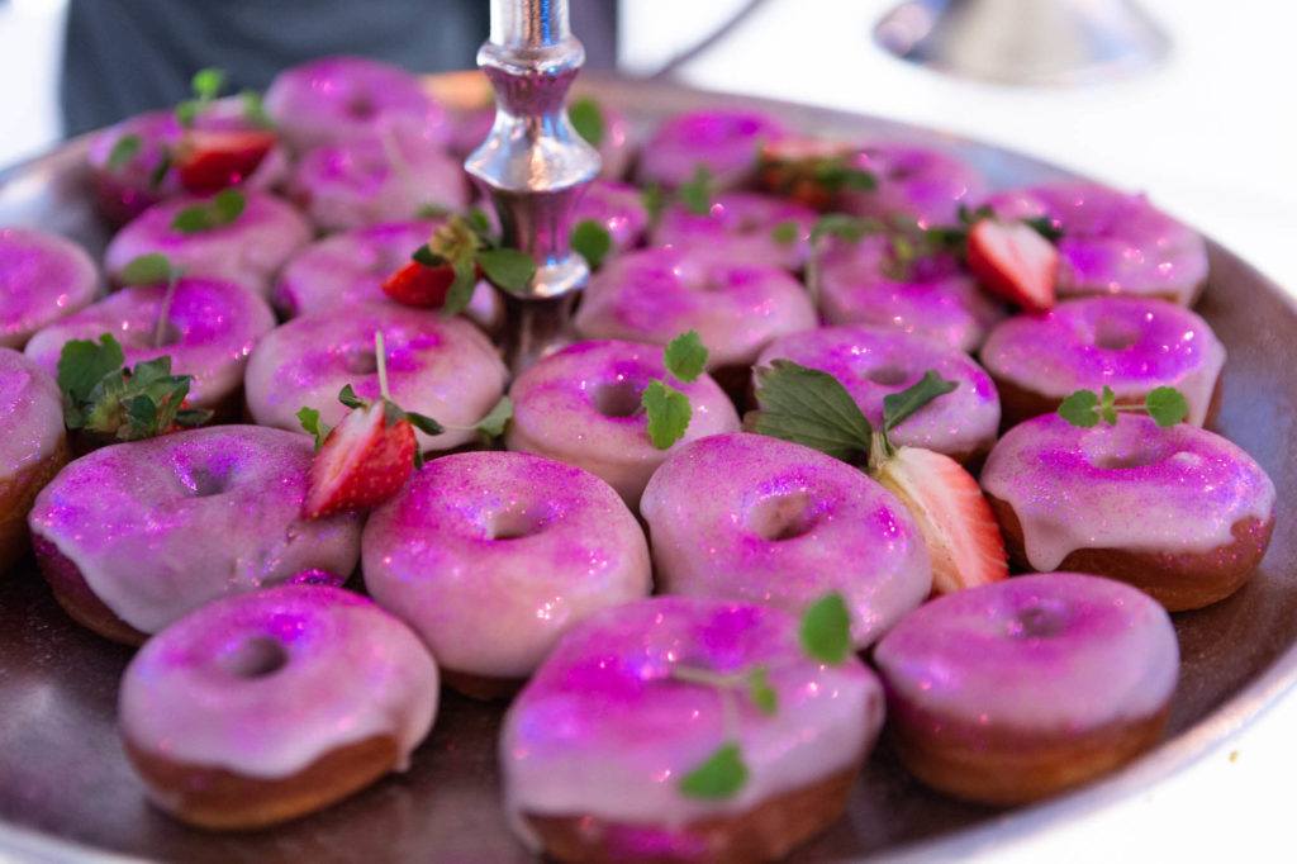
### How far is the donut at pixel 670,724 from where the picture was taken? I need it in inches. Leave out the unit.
14.1

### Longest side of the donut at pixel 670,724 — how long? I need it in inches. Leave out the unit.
2.6

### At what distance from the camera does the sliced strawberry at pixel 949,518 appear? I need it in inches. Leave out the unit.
16.7

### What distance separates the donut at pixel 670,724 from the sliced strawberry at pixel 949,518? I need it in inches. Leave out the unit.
3.7

